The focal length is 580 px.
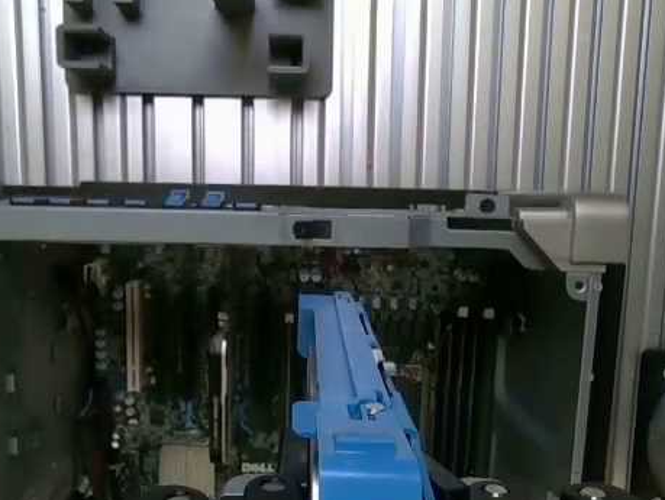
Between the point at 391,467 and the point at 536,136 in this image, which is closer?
the point at 391,467

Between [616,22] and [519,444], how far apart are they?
1.128 feet

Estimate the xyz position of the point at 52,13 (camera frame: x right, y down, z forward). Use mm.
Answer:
(-215, -182, 435)

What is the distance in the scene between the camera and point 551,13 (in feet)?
1.55

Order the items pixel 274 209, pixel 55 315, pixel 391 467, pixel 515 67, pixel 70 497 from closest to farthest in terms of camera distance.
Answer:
pixel 391 467
pixel 274 209
pixel 55 315
pixel 70 497
pixel 515 67

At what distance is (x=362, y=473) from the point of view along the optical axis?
0.11 m

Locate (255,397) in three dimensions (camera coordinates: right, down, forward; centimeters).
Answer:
(-6.2, 12.0, 46.0)

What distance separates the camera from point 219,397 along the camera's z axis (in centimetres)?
38.7

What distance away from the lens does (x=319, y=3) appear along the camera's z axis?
450mm

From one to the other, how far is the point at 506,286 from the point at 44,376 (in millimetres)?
343

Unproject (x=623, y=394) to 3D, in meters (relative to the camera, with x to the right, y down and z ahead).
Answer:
(0.256, 0.128, 0.512)

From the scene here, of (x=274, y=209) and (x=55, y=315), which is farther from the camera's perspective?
(x=55, y=315)

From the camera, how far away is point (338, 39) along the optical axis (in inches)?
18.04

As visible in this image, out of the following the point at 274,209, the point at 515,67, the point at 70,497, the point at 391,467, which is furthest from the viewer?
the point at 515,67

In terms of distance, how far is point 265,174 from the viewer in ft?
1.51

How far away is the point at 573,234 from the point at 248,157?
0.821 feet

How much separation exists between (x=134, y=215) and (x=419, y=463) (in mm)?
212

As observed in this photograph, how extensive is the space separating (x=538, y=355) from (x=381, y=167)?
18.5 centimetres

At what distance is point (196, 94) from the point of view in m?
0.45

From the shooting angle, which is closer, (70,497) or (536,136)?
(70,497)

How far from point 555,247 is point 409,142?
184 mm

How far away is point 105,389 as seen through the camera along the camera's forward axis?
0.45 m

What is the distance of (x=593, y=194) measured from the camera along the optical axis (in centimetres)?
31.7
